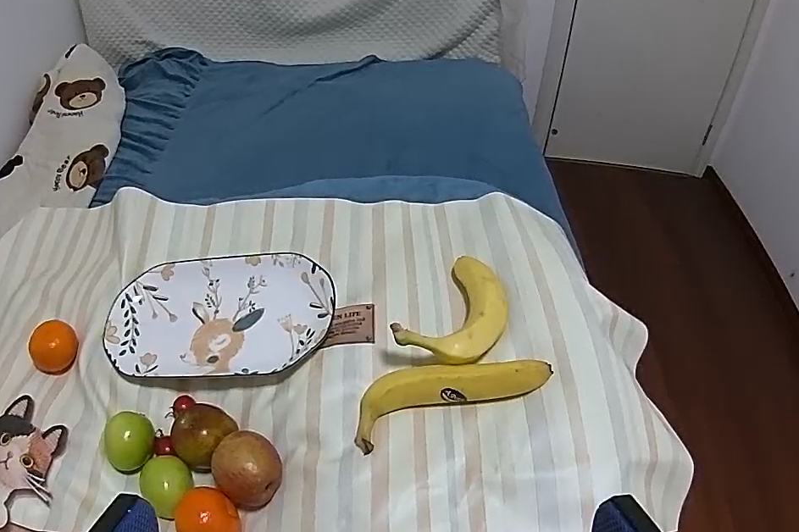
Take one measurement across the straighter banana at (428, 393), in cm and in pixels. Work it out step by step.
Physical size ≈ 15.1 cm
Edges: (359, 420), (518, 360)
Apparent size = √((518 - 359)² + (420 - 360)²) = 170 px
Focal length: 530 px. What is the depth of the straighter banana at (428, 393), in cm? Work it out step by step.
Depth = focal length × physical size / apparent size = 530 × 15.1 / 170 = 47.1 cm
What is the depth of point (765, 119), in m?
1.473
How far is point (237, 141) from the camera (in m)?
1.283
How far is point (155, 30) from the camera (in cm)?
144.3
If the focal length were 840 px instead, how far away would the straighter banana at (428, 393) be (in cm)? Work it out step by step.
Depth = focal length × physical size / apparent size = 840 × 15.1 / 170 = 74.6 cm
